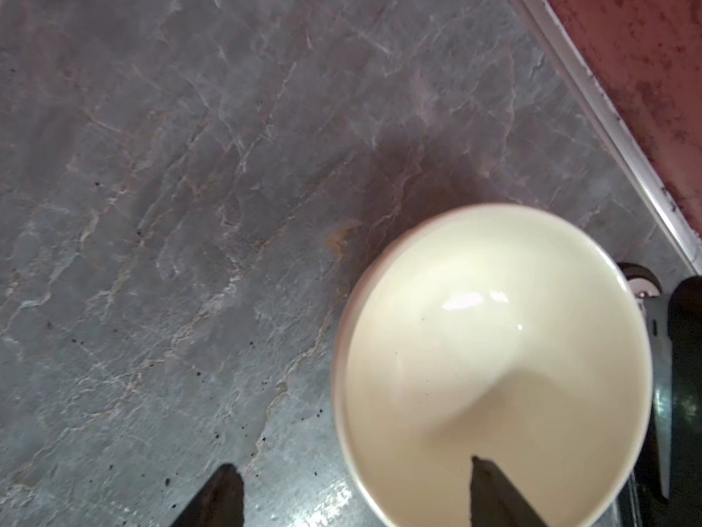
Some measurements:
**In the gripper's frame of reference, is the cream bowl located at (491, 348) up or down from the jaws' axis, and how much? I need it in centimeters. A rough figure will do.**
Down by 3 centimeters.

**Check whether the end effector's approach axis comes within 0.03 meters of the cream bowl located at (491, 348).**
No.

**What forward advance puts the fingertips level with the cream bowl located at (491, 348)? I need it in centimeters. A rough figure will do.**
Approximately 9 centimeters.

